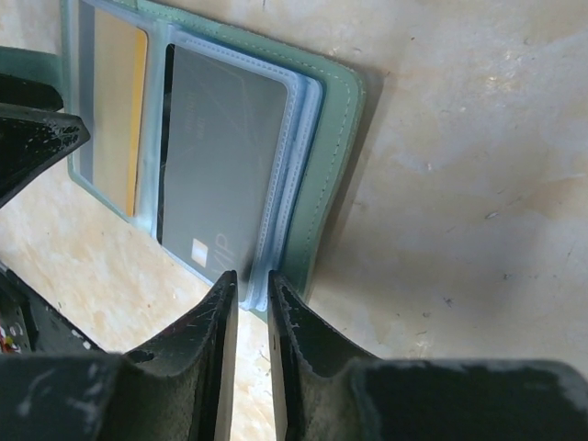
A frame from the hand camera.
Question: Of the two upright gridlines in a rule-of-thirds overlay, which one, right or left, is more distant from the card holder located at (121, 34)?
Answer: Right

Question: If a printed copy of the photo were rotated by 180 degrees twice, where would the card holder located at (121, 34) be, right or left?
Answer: Left

